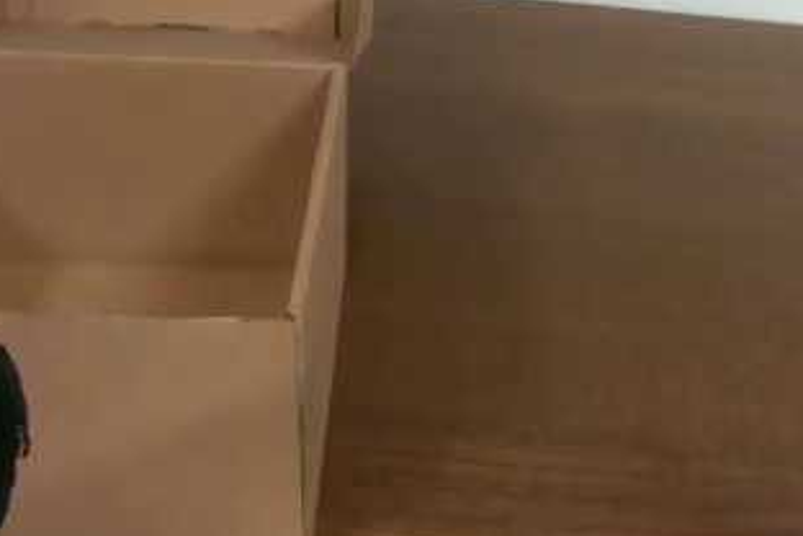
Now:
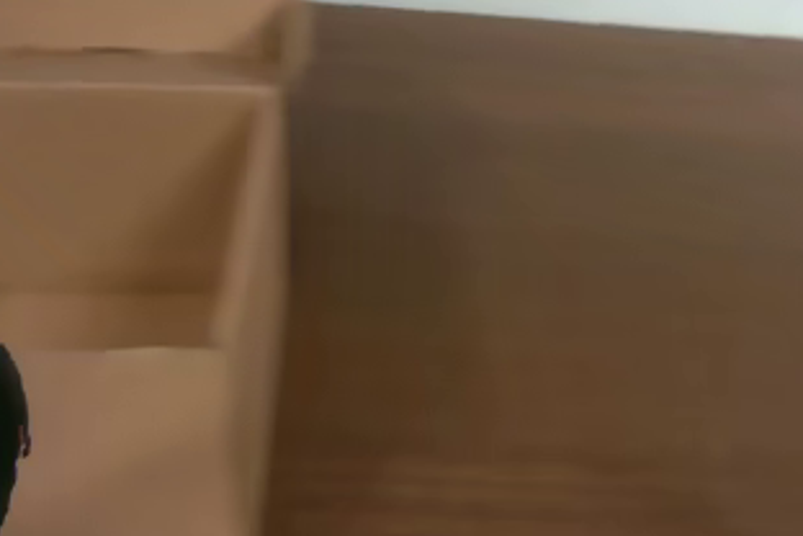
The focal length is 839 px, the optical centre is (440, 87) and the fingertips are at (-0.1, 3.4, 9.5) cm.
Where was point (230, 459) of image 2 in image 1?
[298, 431]
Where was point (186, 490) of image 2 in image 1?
[253, 460]
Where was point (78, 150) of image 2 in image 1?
[149, 123]
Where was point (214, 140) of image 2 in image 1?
[283, 116]
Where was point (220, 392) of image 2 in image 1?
[284, 366]
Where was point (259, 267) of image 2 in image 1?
[322, 243]
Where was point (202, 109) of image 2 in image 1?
[271, 85]
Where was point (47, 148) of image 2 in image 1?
[120, 120]
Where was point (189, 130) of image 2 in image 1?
[257, 105]
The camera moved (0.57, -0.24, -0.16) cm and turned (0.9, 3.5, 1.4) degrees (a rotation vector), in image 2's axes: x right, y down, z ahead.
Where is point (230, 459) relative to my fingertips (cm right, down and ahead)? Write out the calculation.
In image 1: (298, 431)
Lens distortion: small
Without the rotation = (298, 431) rotated by (-0.9, -3.5, -1.4) degrees = (252, 455)
Parallax in x = 252 − 230 = 22 px
Pixels from centre = 252 − 440 = -188 px
Depth = (focal length × move right − pixels from centre × move ahead) / parallax = (839 × 0.57 − (-188) × (-0.16)) / 22 = (478.23 − 30.08) / 22 = 448.15 / 22 = 20.4 cm
Right of the camera = (x − centre x) × depth / focal length = (230 − 440) × 20.4 / 839 = -5.1 cm
Down from the camera = (y − centre y) × depth / focal length = (459 − 87) × 20.4 / 839 = 9.0 cm
Offset = (right, down, depth) − fingertips = (-5.1, 9.0, 20.4) − (-0.1, 3.4, 9.5) = (-5.0, 5.6, 10.9) cm
If I closed now, would that point be between the fingertips? no
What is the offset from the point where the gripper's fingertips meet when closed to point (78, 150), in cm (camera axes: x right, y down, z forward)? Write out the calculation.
In image 1: (149, 123)
Lens distortion: small, but the point shifts too little to triangulate reliably
Depth by eye ≈ 32.0 cm
Right of the camera = (x − centre x) × depth / focal length = (78 − 440) × 32.0 / 839 = -13.8 cm
Down from the camera = (y − centre y) × depth / focal length = (150 − 87) × 32.0 / 839 = 2.4 cm
Offset = (right, down, depth) − fingertips = (-13.8, 2.4, 32.0) − (-0.1, 3.4, 9.5) = (-13.7, -1.0, 22.5) cm
If I closed now, would that point be between the fingertips? no
